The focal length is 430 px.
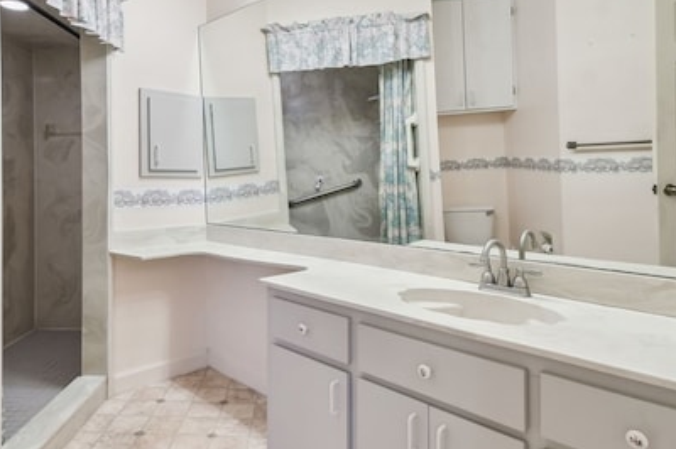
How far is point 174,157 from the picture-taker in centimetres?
239

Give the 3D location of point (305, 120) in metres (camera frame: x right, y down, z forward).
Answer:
(-0.18, -0.53, 2.10)

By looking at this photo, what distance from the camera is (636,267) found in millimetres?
1377

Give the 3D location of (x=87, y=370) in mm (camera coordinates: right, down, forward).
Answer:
(-1370, 788, 2241)

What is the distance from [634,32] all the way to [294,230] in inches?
59.1

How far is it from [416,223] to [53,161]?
290 centimetres

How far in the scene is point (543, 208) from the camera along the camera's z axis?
1.53 metres

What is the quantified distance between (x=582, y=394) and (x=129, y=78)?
2.30 m

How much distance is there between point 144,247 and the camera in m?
2.25

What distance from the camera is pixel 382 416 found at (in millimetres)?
1339

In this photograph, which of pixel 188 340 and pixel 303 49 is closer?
pixel 303 49

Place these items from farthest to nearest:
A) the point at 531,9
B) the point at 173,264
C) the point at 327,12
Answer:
the point at 173,264 → the point at 327,12 → the point at 531,9

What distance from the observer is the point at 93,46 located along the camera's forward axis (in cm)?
201

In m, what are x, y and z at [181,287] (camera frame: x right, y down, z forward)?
(-0.96, 0.38, 2.53)

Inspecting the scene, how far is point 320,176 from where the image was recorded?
2.08m

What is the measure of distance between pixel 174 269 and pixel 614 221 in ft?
6.87

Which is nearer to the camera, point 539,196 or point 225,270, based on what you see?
point 539,196

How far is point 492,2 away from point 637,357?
1180 mm

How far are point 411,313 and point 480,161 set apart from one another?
2.19 ft

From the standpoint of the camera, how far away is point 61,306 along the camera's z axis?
3.16m

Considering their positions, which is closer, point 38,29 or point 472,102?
point 472,102

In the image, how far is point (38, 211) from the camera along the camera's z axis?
3.08 metres

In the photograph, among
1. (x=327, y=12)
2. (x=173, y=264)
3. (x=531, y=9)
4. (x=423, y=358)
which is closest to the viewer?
(x=423, y=358)
